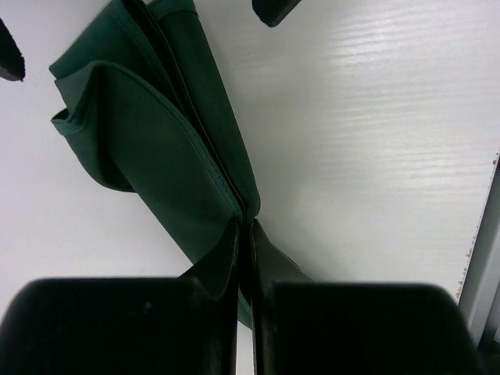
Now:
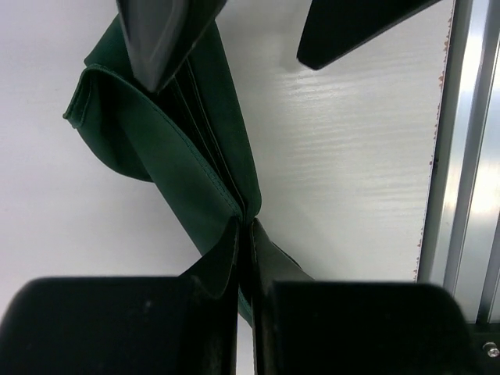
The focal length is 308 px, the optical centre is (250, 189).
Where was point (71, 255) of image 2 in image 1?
[86, 243]
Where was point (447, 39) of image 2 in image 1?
out of view
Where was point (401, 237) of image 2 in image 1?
[447, 245]
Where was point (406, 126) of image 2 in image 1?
[467, 117]
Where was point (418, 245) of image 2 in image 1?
[467, 255]
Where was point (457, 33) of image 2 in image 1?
out of view
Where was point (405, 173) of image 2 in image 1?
[460, 173]
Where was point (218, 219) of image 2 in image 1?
moved
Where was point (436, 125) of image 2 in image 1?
out of view
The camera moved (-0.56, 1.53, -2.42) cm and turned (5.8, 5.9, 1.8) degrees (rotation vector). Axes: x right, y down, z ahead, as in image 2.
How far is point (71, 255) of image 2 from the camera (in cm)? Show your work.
In image 1: (86, 243)
Lens distortion: small
With the camera's turn undone = (86, 243) rotated by (-5.8, -5.9, -1.8) degrees = (40, 287)
Parallax in y = 287 − 255 = 32 px
Pixels from centre = 287 − 189 = 98 px
Depth = (focal length × move down − pixels from centre × move ahead) ÷ parallax = (308 × 1.53 − 98 × (-2.42)) ÷ 32 = (471.24 − (-237.16)) ÷ 32 = 708.4 ÷ 32 = 22.1 cm
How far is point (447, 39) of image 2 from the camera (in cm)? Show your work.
In image 1: out of view, so can't triangulate
Depth ≈ 17.1 cm
